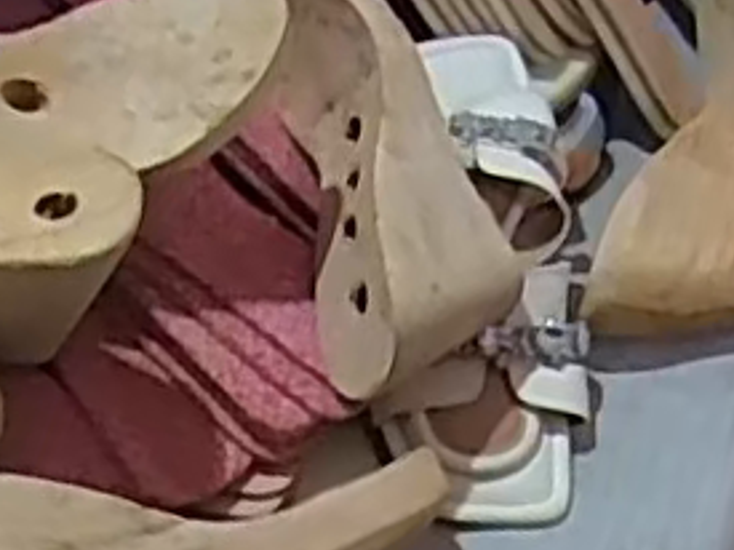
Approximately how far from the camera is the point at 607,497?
2.110 feet

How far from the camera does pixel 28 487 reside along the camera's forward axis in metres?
0.542

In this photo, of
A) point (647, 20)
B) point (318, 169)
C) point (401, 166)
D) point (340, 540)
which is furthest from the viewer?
point (647, 20)

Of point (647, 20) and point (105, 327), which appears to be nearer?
point (105, 327)

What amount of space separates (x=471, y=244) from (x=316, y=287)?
0.069m

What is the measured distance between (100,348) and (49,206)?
9.3 centimetres

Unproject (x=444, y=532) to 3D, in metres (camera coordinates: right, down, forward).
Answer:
(0.033, 0.109, 0.639)

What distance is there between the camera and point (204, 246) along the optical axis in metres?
0.643

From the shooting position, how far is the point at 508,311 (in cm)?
65.7

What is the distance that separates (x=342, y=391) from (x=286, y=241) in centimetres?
7.9

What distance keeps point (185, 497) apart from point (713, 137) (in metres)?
0.315

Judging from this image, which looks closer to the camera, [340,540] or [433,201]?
[340,540]

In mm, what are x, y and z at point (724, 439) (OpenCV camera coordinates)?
(158, 73, 674)

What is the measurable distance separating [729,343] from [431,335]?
167 mm

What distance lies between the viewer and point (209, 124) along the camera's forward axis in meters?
0.600

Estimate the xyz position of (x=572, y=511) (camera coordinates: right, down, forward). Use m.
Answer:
(0.088, 0.101, 0.647)

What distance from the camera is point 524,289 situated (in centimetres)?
66.4

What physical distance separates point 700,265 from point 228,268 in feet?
0.709

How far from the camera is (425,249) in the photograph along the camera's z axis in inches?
24.41

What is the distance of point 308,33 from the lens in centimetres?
68.3

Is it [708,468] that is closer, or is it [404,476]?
[404,476]

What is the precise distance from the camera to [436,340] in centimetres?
62.5

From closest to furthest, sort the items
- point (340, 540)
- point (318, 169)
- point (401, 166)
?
point (340, 540)
point (401, 166)
point (318, 169)
